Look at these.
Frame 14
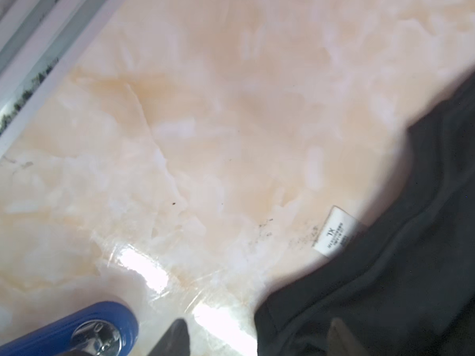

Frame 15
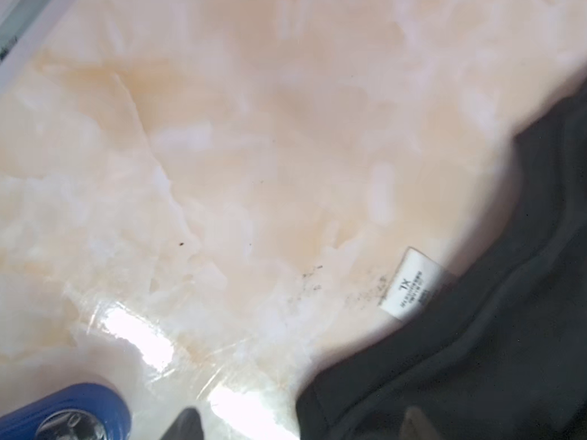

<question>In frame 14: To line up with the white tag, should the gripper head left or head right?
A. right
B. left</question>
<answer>A. right</answer>
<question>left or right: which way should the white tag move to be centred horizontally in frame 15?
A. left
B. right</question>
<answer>A. left</answer>
